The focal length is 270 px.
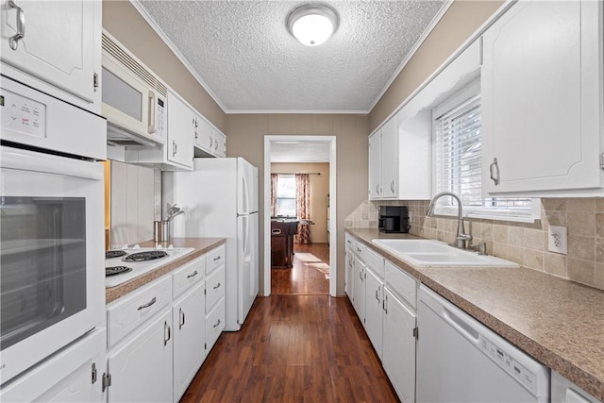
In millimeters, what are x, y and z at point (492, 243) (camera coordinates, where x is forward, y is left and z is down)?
(1632, -1135, 248)

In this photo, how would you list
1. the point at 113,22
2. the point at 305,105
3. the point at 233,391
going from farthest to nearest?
the point at 305,105, the point at 233,391, the point at 113,22

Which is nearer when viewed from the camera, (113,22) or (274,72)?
(113,22)

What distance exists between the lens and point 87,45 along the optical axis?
0.88 m

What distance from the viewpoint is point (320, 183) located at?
26.9 ft

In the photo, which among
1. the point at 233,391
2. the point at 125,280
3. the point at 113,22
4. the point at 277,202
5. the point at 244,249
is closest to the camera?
the point at 125,280

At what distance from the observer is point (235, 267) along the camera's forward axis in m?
2.66

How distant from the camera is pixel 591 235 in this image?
3.49 ft

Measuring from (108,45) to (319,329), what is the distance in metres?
2.66

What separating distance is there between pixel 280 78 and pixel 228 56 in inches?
22.2

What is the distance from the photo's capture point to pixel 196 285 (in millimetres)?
1941

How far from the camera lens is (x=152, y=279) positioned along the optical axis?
1.33m

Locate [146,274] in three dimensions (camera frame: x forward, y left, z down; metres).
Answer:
(1.30, 0.74, 0.35)

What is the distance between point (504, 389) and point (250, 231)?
8.40ft

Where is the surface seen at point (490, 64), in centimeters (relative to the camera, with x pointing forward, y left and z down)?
(123, -85, -62)

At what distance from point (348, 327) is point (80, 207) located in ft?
8.21

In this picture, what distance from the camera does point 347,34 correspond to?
77.4 inches

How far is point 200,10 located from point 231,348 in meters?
2.54

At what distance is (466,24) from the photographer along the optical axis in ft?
4.82

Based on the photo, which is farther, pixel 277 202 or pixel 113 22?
pixel 277 202

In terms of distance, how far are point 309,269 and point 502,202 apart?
3790mm

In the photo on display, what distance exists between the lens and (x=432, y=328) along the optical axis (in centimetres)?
123
